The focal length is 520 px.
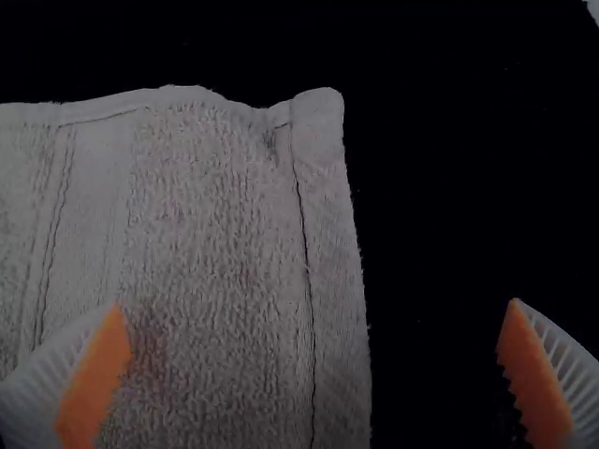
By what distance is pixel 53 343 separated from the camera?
10.3 centimetres

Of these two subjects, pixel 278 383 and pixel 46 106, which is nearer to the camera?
pixel 278 383

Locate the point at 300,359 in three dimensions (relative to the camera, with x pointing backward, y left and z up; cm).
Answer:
(-11.7, 0.1, -2.9)

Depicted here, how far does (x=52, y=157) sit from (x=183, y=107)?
4.3cm

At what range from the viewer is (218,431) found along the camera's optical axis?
112 mm

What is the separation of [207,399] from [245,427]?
0.036 feet

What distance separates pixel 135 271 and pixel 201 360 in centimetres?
2.9

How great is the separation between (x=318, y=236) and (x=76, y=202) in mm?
68

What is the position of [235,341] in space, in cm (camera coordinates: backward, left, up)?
(-11.9, 1.7, -2.5)

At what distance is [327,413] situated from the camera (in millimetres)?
113

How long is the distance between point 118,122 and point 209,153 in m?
0.032

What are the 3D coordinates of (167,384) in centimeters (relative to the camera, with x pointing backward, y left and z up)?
(-11.6, 3.3, -3.6)

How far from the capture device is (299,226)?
129 mm

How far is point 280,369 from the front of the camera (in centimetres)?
11.7

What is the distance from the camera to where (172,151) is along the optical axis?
135mm

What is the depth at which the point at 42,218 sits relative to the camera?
13.0 cm

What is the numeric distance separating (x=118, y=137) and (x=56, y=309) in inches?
2.04

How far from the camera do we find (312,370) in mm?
116

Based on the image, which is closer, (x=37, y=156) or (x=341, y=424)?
(x=341, y=424)

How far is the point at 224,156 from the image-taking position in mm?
135
